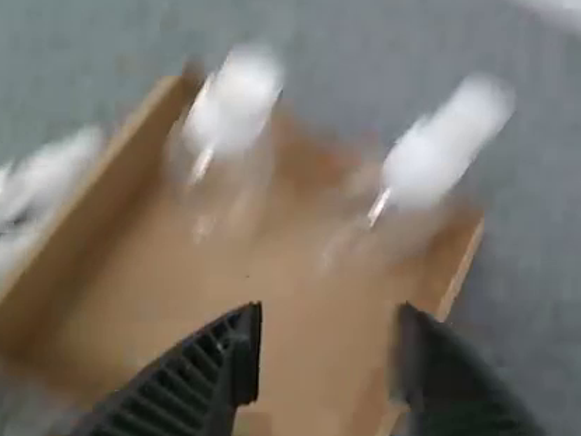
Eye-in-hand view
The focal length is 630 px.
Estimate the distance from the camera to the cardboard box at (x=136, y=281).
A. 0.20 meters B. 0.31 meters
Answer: B
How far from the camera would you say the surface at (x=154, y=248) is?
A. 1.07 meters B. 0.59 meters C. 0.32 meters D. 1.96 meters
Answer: C
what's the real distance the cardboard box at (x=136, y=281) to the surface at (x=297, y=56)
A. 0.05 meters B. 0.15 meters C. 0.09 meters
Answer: B
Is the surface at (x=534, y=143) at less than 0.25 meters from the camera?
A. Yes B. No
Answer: B
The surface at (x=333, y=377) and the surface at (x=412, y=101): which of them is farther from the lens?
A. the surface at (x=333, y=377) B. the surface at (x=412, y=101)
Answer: B
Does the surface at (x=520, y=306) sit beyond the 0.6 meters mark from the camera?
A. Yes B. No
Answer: B
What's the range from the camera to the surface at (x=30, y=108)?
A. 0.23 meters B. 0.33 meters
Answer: B
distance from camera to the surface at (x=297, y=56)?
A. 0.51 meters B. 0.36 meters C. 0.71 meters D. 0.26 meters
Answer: B
